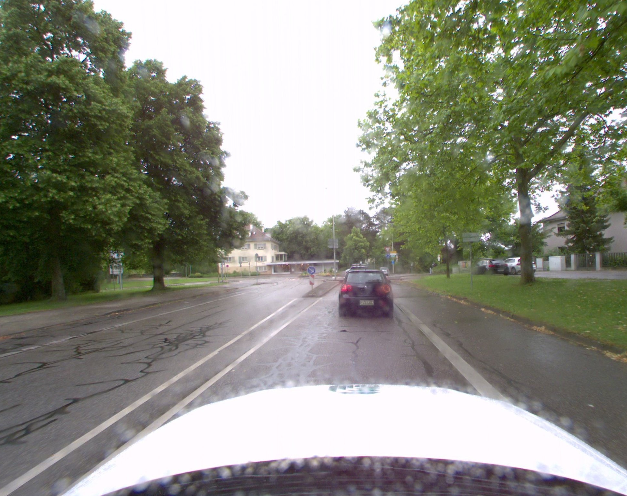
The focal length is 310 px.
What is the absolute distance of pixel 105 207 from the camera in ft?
51.6

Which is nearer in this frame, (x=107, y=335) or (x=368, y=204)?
(x=107, y=335)

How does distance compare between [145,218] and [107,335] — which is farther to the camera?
[145,218]

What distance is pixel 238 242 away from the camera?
28.9 metres

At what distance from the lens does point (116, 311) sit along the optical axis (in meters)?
14.8

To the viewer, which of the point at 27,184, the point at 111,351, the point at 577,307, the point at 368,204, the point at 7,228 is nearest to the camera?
the point at 111,351

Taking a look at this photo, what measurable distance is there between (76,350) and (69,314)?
7.86 m

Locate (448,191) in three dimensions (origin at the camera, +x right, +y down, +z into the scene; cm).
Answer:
(562, -227, 1242)

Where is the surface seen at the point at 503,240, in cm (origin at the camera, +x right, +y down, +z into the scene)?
(2505, -96, 3841)

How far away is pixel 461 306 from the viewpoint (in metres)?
11.3

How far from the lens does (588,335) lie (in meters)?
5.55

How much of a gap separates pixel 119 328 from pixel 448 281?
1839 cm

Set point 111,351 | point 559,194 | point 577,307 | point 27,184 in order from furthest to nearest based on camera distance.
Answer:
1. point 559,194
2. point 27,184
3. point 577,307
4. point 111,351

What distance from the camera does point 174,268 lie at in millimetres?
26360

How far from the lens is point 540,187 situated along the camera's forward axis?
19.1m

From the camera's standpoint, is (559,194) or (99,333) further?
(559,194)

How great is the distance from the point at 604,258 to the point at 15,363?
117ft

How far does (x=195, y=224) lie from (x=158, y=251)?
17.5 ft

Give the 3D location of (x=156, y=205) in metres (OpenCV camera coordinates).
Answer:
(-8.90, -2.38, 19.57)

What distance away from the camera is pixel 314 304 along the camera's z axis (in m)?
12.8

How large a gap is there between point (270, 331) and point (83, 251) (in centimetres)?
1877

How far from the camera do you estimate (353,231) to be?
242ft

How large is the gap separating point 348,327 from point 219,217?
19.9m
